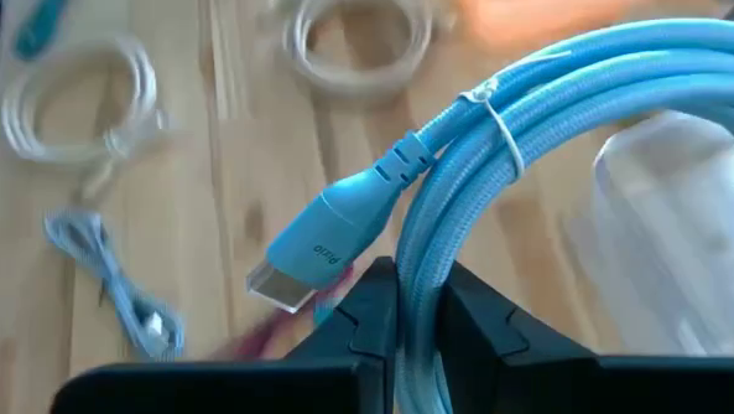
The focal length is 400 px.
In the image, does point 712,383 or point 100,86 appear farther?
point 100,86

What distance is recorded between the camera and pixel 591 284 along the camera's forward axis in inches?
11.88

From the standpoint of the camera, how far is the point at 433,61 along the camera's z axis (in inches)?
15.03

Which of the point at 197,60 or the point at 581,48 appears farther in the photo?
the point at 197,60

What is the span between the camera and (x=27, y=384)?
1.032ft

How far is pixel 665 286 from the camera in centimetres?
29.6

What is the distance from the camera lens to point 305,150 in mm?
361

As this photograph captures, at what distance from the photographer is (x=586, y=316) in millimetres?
294

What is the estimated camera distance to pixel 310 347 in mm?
61

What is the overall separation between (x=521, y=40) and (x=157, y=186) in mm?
364

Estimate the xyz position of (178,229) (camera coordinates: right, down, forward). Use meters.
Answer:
(-0.161, 0.019, 0.346)

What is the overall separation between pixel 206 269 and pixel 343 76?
0.21 meters

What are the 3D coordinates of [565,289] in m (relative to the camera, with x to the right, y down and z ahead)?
(0.152, 0.063, 0.302)

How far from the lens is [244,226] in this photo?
1.123ft

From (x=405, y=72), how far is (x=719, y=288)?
31.1 centimetres

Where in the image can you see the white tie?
(516, 150)

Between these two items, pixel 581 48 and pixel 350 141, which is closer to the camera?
pixel 581 48

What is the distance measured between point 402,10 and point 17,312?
1.436 ft

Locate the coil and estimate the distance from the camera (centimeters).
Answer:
(558, 92), 8.8 centimeters
